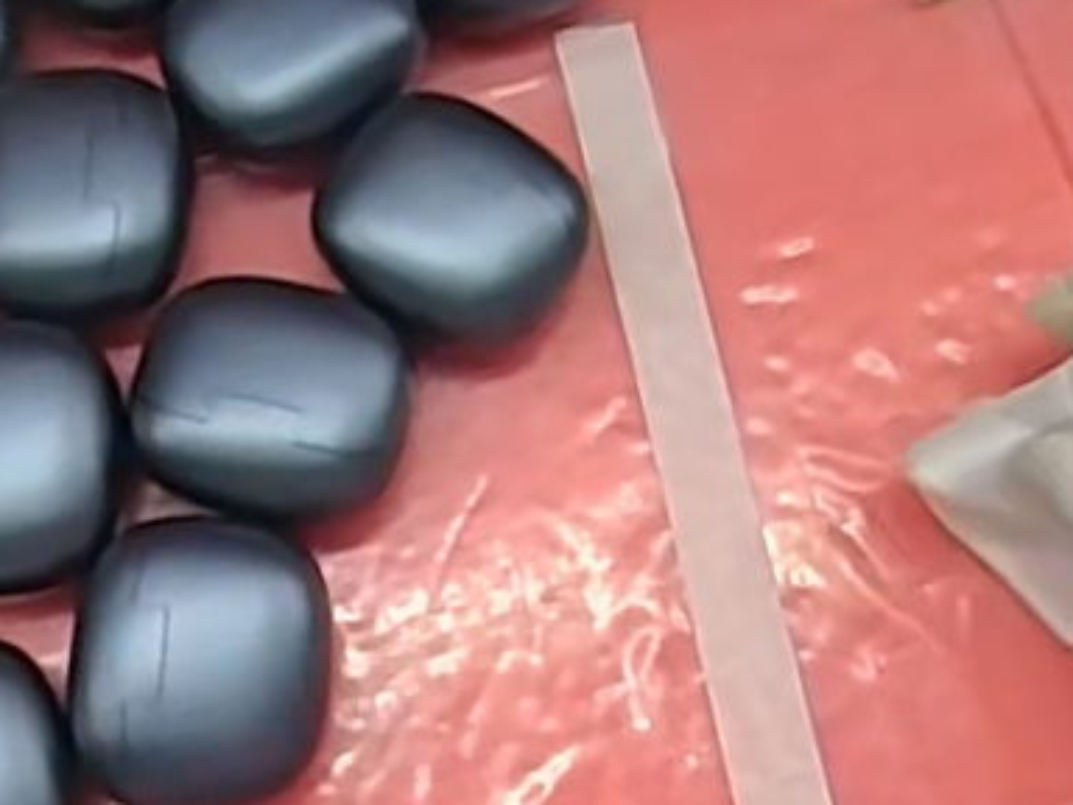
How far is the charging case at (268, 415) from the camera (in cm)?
34.7
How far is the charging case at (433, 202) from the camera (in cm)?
36.2
